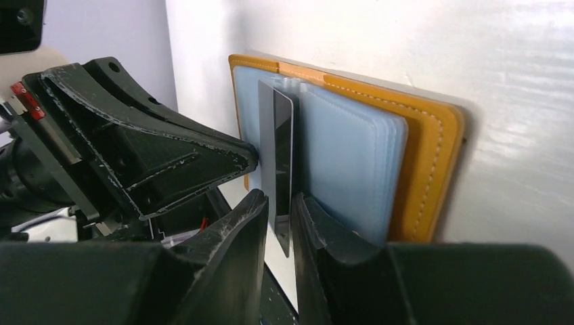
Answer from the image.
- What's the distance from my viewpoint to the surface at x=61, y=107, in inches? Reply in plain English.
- From the lens, the surface at x=61, y=107 is about 6.2 inches away.
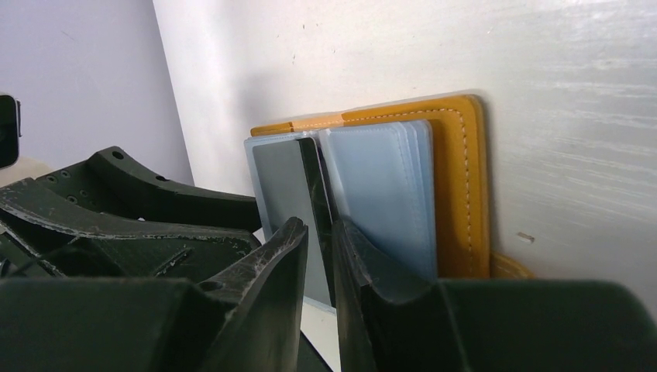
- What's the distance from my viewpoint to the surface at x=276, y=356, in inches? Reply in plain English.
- From the lens, the surface at x=276, y=356 is about 3.1 inches away.
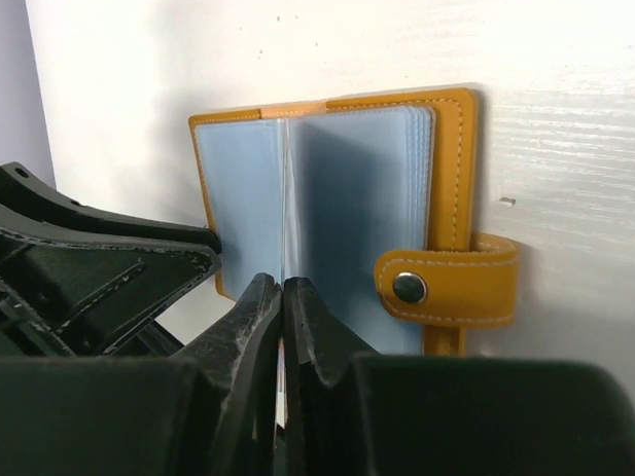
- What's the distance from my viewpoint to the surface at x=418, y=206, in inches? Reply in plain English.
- From the lens, the surface at x=418, y=206 is about 5.3 inches away.
